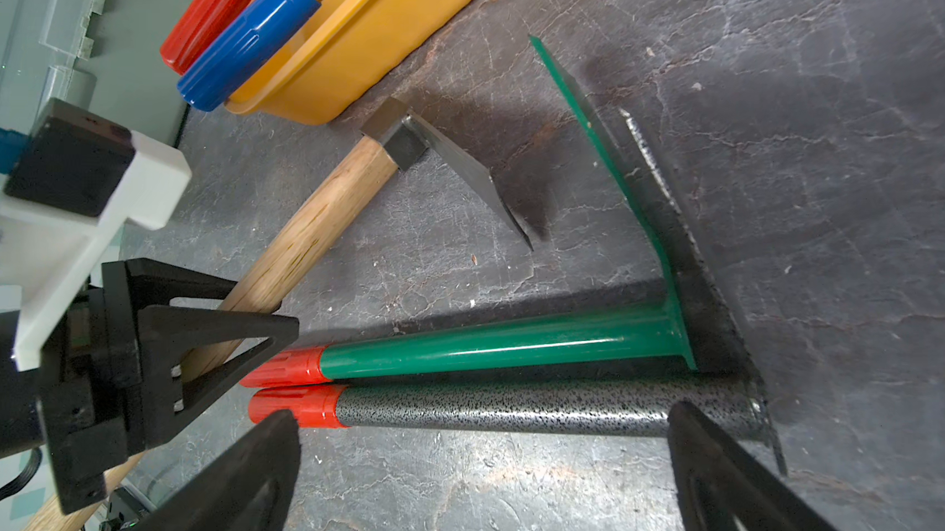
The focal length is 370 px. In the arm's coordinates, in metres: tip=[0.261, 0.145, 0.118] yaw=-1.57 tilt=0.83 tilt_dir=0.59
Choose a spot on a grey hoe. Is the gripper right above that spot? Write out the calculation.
Grey hoe: at (531, 403)
Spot straight below the gripper: (577, 385)
Error right in the picture ≈ -0.022 m
Error up in the picture ≈ -0.009 m
Picture right, in the arm's axes = (cos(yaw), sin(yaw)) = (cos(-1.57), sin(-1.57)) = (0.001, -1.000)
Picture up, in the arm's axes = (-sin(yaw), cos(yaw)) = (1.000, 0.001)
Move = error right * picture right + error up * picture up = -0.022 * (0.001, -1.000) + (-0.009) * (1.000, 0.001) = (-0.009, 0.022) m
Target = tip + move = (0.261, 0.145) + (-0.009, 0.022) = (0.252, 0.167) m
Length of the move = sqrt((-0.009)^2 + 0.022^2) = 0.024 m
Lined up (within 0.02 m)? 0.024 >= 0.02, so no
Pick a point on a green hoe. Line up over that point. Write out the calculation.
Green hoe: at (492, 344)
Spot straight below the gripper: (577, 385)
Error right in the picture ≈ -0.046 m
Error up in the picture ≈ 0.014 m
Picture right, in the arm's axes = (cos(yaw), sin(yaw)) = (cos(-1.57), sin(-1.57)) = (0.001, -1.000)
Picture up, in the arm's axes = (-sin(yaw), cos(yaw)) = (1.000, 0.001)
Move = error right * picture right + error up * picture up = -0.046 * (0.001, -1.000) + 0.014 * (1.000, 0.001) = (0.014, 0.046) m
Target = tip + move = (0.261, 0.145) + (0.014, 0.046) = (0.275, 0.191) m
Length of the move = sqrt(0.014^2 + 0.046^2) = 0.048 m
Lined up before moving (within 0.02 m)? 0.048 >= 0.02, so no
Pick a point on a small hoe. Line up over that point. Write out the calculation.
Small hoe: at (324, 217)
Spot straight below the gripper: (577, 385)
Error right in the picture ≈ -0.139 m
Error up in the picture ≈ 0.080 m
Picture right, in the arm's axes = (cos(yaw), sin(yaw)) = (cos(-1.57), sin(-1.57)) = (0.001, -1.000)
Picture up, in the arm's axes = (-sin(yaw), cos(yaw)) = (1.000, 0.001)
Move = error right * picture right + error up * picture up = -0.139 * (0.001, -1.000) + 0.080 * (1.000, 0.001) = (0.080, 0.139) m
Target = tip + move = (0.261, 0.145) + (0.080, 0.139) = (0.341, 0.284) m
Length of the move = sqrt(0.080^2 + 0.139^2) = 0.160 m
Lined up before moving (within 0.02 m)? 0.160 >= 0.02, so no
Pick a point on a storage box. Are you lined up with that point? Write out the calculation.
Storage box: at (371, 32)
Spot straight below the gripper: (577, 385)
Error right in the picture ≈ -0.114 m
Error up in the picture ≈ 0.189 m
Picture right, in the arm's axes = (cos(yaw), sin(yaw)) = (cos(-1.57), sin(-1.57)) = (0.001, -1.000)
Picture up, in the arm's axes = (-sin(yaw), cos(yaw)) = (1.000, 0.001)
Move = error right * picture right + error up * picture up = -0.114 * (0.001, -1.000) + 0.189 * (1.000, 0.001) = (0.189, 0.114) m
Target = tip + move = (0.261, 0.145) + (0.189, 0.114) = (0.450, 0.259) m
Length of the move = sqrt(0.189^2 + 0.114^2) = 0.221 m
Lined up (within 0.02 m)? 0.221 >= 0.02, so no
